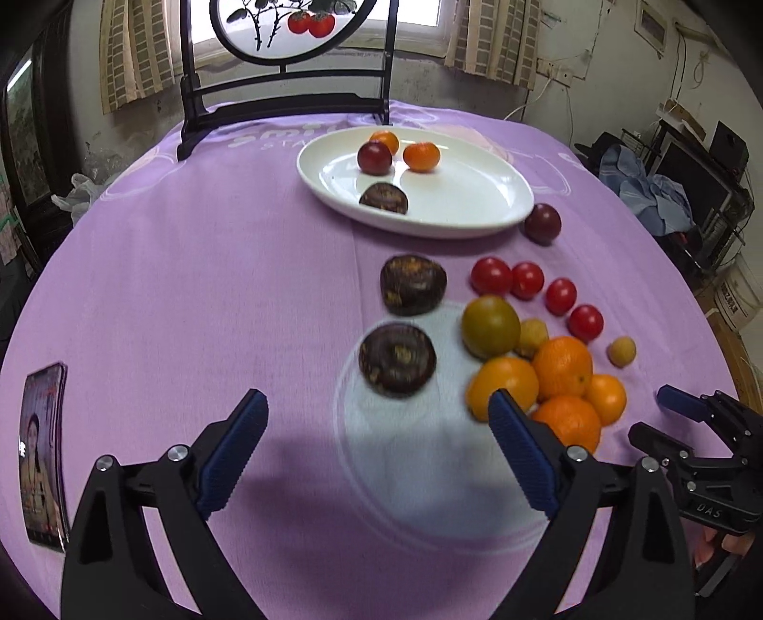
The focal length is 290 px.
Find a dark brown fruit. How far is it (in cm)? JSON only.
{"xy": [398, 360], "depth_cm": 15.5}
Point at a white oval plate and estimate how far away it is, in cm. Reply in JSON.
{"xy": [475, 194], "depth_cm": 29.7}
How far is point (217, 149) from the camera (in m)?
0.354
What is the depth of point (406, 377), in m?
0.152
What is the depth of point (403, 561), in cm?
10.4
